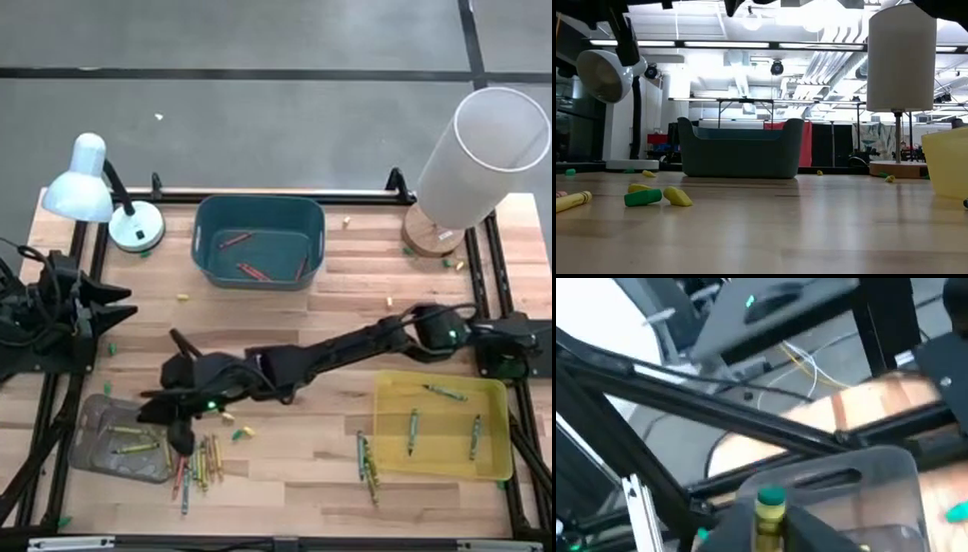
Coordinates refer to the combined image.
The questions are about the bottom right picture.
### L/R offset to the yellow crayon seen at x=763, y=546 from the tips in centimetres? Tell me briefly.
0.3 cm to the left.

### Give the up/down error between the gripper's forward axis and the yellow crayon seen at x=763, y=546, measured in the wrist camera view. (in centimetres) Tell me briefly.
Should be 0.5 cm down.

